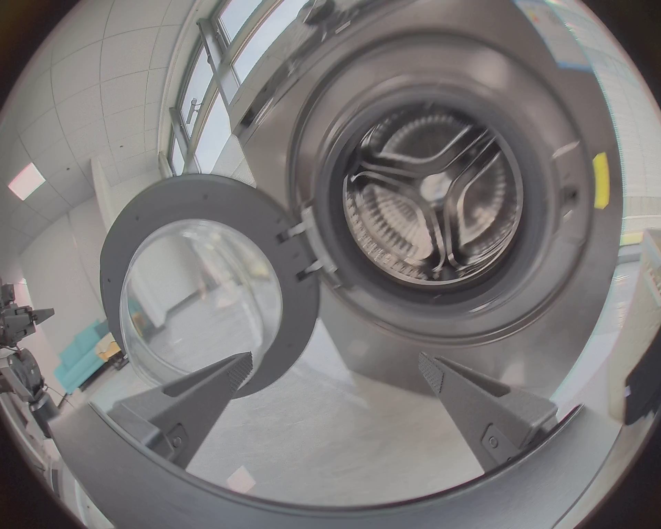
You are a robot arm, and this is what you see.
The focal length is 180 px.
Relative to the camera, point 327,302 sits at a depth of 40cm.
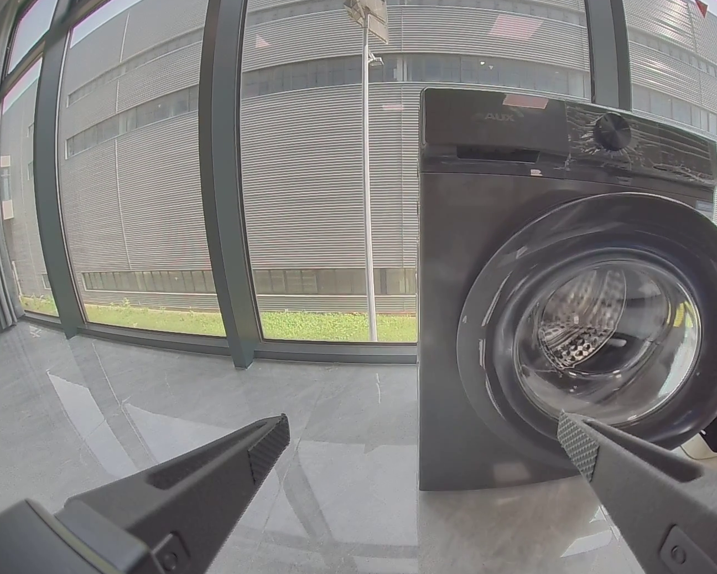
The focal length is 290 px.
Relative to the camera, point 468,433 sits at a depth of 51cm.
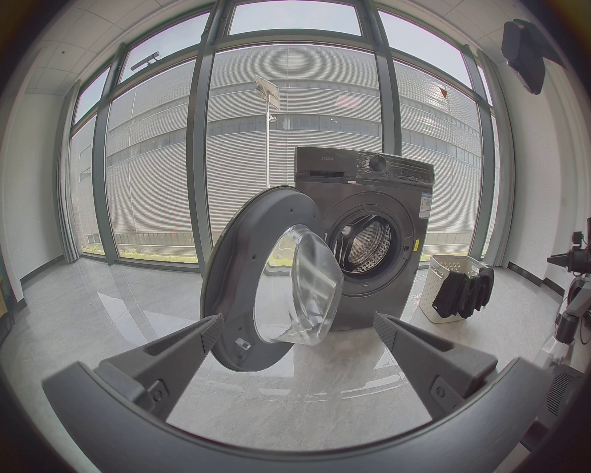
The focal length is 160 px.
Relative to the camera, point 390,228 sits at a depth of 59cm.
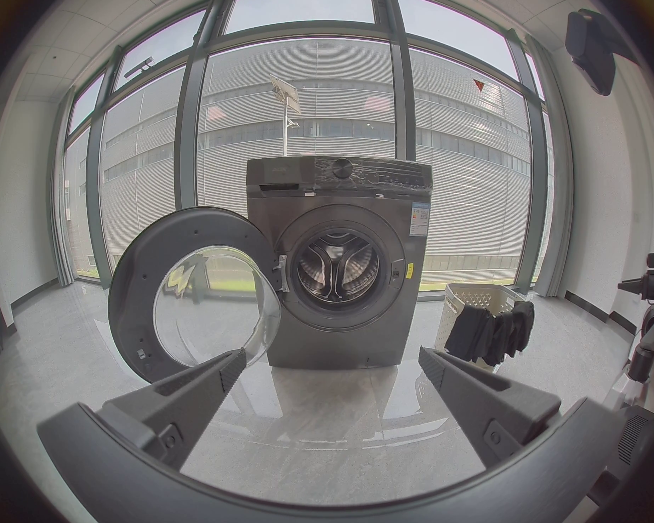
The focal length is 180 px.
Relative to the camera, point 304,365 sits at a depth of 72cm.
